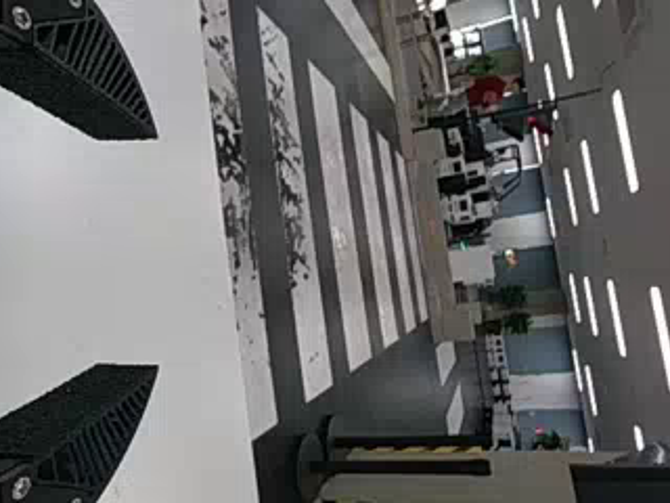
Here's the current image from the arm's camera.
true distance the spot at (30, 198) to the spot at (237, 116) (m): 1.96
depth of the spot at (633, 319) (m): 6.63
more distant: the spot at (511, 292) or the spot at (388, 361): spot at (511, 292)
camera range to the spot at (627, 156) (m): 5.62
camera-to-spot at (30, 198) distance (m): 0.35
